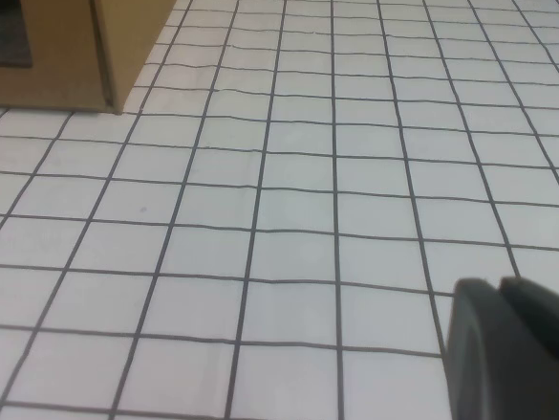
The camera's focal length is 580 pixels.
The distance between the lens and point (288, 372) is 273 millimeters.
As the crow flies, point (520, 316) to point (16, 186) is 350 millimeters.
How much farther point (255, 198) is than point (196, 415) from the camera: 114 millimeters.
